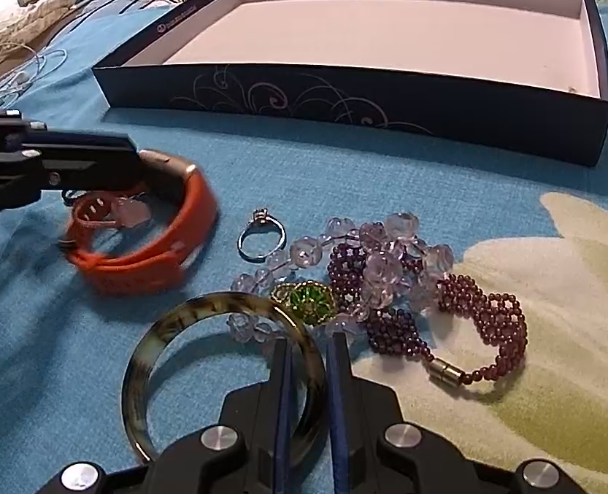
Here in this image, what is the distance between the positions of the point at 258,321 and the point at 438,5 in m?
0.270

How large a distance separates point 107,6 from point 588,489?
1.134 m

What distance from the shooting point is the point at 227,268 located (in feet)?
0.530

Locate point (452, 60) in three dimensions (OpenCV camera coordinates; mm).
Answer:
(83, -104, 226)

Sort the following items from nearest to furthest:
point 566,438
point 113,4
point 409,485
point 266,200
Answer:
point 409,485
point 566,438
point 266,200
point 113,4

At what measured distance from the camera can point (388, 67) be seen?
233 mm

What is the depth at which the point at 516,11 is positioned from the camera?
0.260 meters

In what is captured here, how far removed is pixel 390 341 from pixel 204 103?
0.172m

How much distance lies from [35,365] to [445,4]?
0.333 metres

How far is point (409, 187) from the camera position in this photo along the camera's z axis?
16.9cm

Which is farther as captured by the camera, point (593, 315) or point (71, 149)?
point (71, 149)

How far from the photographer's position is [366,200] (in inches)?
6.65

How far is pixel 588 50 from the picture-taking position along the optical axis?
19.9 centimetres

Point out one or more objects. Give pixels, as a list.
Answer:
- small silver ring (263, 238)
- mottled bangle (160, 338)

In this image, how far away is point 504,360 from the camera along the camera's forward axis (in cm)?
10.8

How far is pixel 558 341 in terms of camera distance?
0.375ft

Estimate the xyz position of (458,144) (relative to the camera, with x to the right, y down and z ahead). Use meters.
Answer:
(0.065, -0.044, 0.179)

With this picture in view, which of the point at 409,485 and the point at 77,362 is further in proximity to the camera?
the point at 77,362
